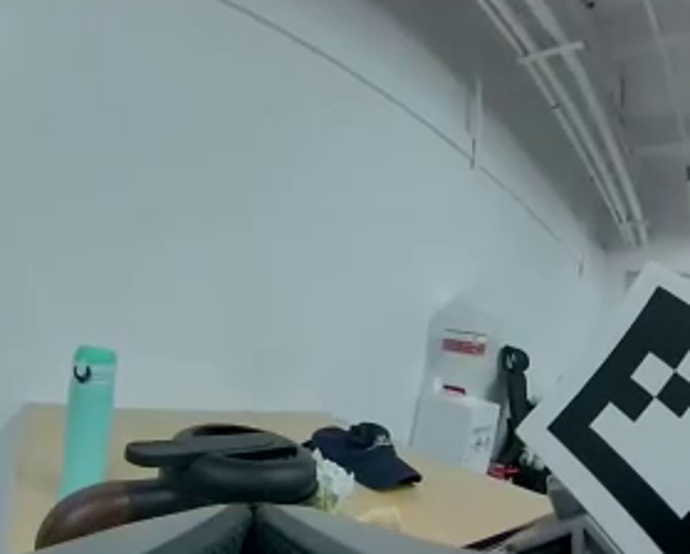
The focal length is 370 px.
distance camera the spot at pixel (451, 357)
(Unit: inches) Depth: 76.6 in.
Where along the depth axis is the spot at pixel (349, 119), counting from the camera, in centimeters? 164.2 cm from the camera.
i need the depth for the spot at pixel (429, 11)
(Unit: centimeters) Its depth is about 223.8 cm.
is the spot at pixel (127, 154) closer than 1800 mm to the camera yes
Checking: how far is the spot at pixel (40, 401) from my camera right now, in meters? 0.757 m, roughly.
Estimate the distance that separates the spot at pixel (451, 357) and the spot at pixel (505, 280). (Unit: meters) roughly 1.095 m
